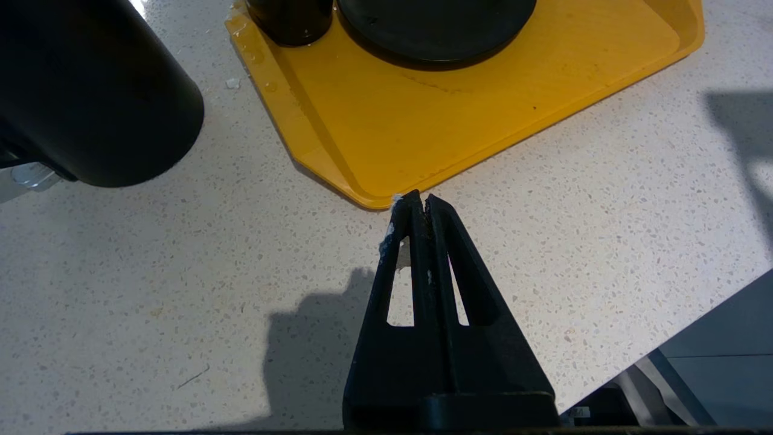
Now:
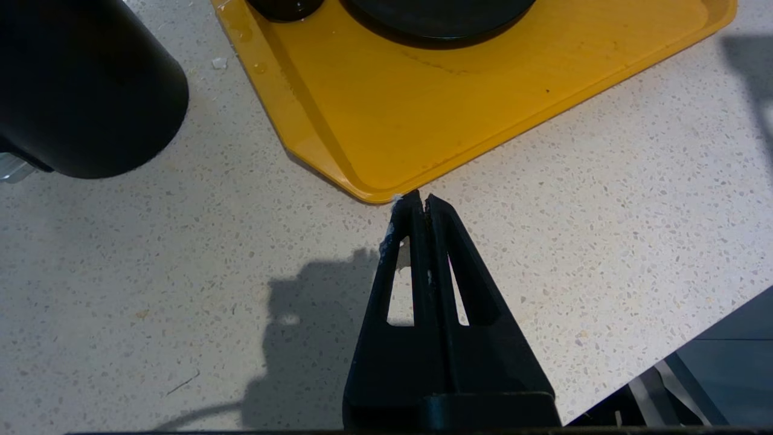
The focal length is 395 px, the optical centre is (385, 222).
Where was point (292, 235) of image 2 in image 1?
[298, 239]
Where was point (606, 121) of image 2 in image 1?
[589, 135]
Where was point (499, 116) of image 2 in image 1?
[490, 131]
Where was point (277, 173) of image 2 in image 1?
[285, 182]
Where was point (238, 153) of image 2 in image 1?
[248, 164]
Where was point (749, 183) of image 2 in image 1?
[723, 192]
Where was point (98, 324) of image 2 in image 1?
[114, 321]
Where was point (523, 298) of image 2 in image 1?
[514, 297]
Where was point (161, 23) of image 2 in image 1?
[180, 47]
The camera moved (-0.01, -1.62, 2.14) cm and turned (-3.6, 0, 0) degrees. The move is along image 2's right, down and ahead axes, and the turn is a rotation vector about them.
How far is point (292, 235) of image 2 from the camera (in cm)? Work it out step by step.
Same point in image 1: (298, 239)
Lens distortion: small
With the camera's turn undone = (298, 239) rotated by (3.6, 0, 0) degrees = (298, 214)
Disparity in y = 214 - 235 = -21 px
Pixels from centre = 214 - 222 = -8 px
Depth = (focal length * move down - pixels from centre * move ahead) / disparity = (395 * (-1.62) - (-8) * 2.14) / (-21) = (-639.9 - (-17.12)) / (-21) = -622.78 / (-21) = 29.7 cm
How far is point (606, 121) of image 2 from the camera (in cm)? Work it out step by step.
Same point in image 1: (589, 135)
Lens distortion: small
With the camera's turn undone = (589, 135) rotated by (3.6, 0, 0) degrees = (592, 109)
Disparity in x = 592 - 606 = -14 px
Pixels from centre = 592 - 385 = 207 px
Depth = (focal length * move right - pixels from centre * move ahead) / disparity = (395 * (-0.01) - 207 * 2.14) / (-14) = (-3.95 - 442.98) / (-14) = -446.93 / (-14) = 31.9 cm
